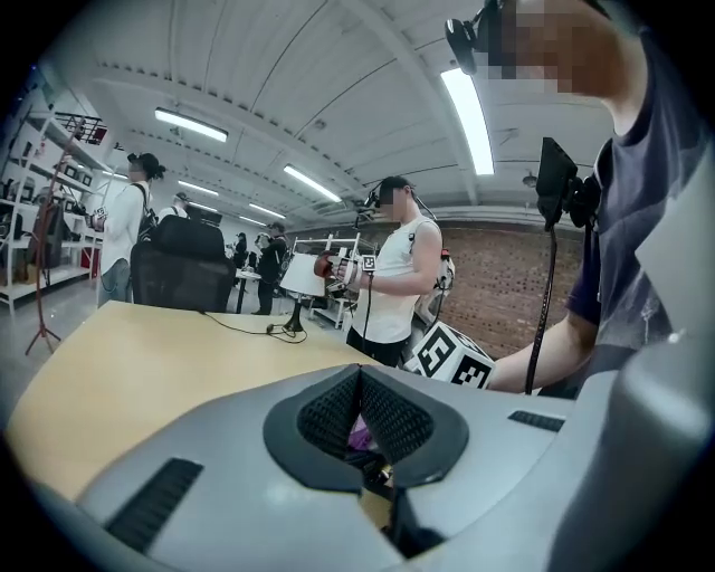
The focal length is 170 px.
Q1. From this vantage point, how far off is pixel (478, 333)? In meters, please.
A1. Approximately 2.277 m.

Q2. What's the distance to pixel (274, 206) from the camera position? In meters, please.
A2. I'd estimate 4.955 m.

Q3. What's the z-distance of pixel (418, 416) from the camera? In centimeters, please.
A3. Looks like 6.0 cm.

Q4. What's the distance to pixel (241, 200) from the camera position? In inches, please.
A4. Pixel (241, 200) sits about 173.6 in away.

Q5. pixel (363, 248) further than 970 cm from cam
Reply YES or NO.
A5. NO

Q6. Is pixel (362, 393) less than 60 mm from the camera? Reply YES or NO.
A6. NO

